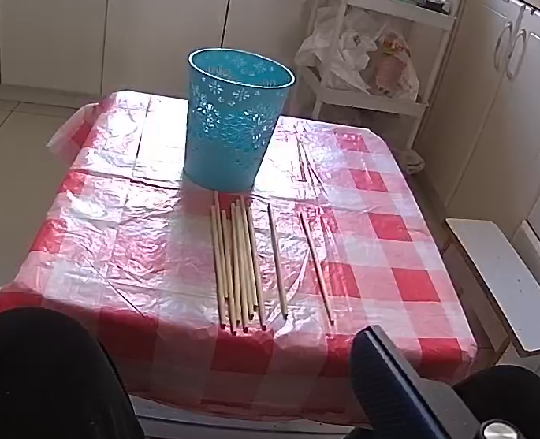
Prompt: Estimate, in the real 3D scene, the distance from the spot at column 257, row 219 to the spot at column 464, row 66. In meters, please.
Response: 1.157 meters

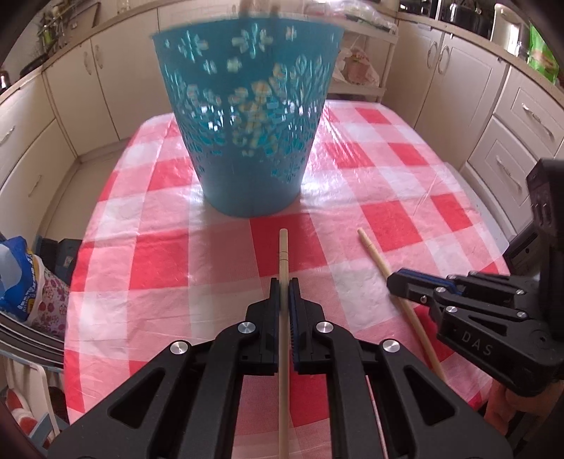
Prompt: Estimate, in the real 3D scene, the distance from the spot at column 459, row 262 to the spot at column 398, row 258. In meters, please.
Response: 0.089 meters

